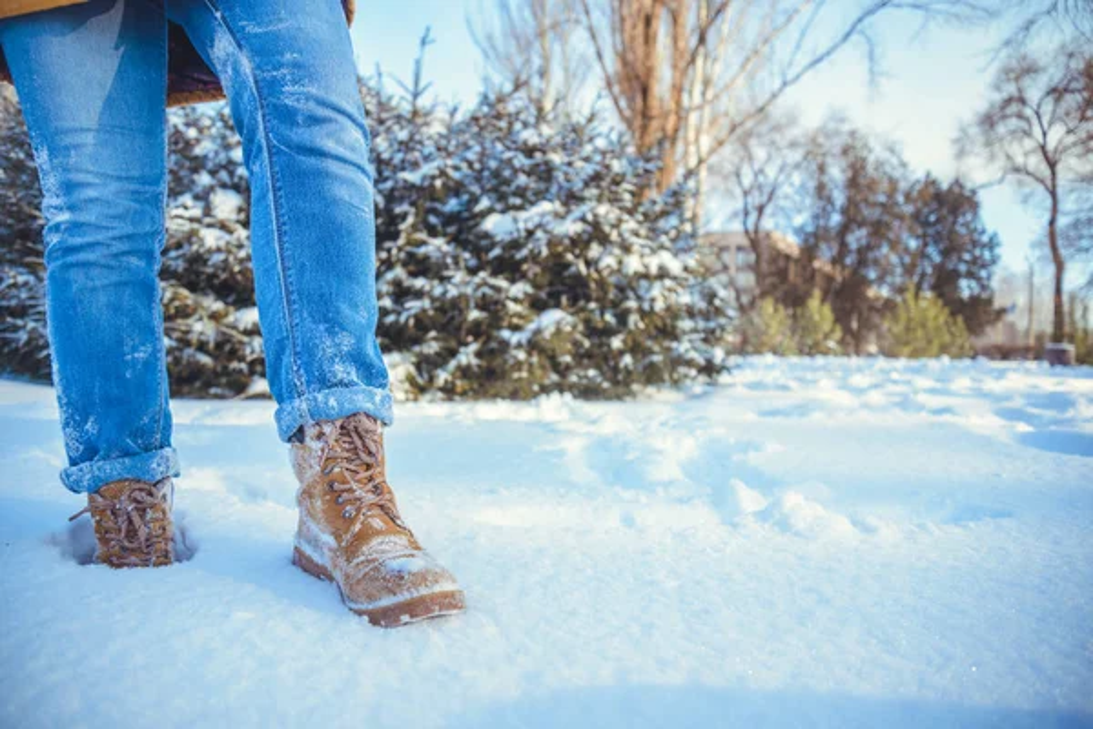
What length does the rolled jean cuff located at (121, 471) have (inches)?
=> 6.7 inches
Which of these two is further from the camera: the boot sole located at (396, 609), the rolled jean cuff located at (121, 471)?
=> the rolled jean cuff
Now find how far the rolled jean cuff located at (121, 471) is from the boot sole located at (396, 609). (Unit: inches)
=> 18.7 inches
